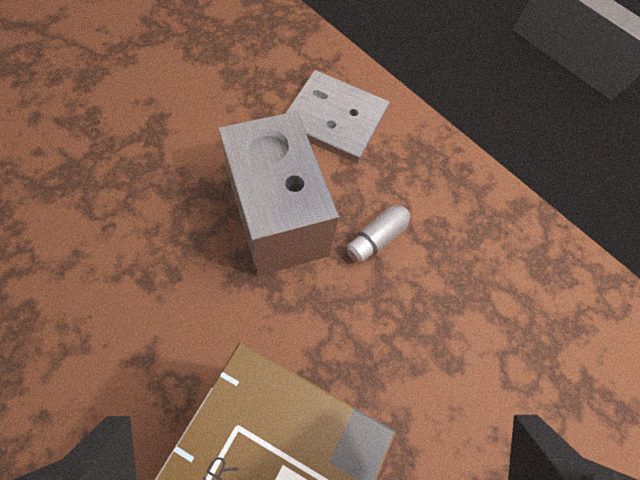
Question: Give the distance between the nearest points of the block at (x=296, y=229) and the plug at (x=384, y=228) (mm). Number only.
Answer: 11

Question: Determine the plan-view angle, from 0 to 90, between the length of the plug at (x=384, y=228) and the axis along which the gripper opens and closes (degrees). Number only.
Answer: 42

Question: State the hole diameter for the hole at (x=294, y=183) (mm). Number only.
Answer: 11

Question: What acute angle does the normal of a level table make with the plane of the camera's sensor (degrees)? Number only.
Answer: 65

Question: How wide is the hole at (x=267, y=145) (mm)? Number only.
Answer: 25

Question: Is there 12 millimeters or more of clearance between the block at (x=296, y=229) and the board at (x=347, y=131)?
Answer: yes

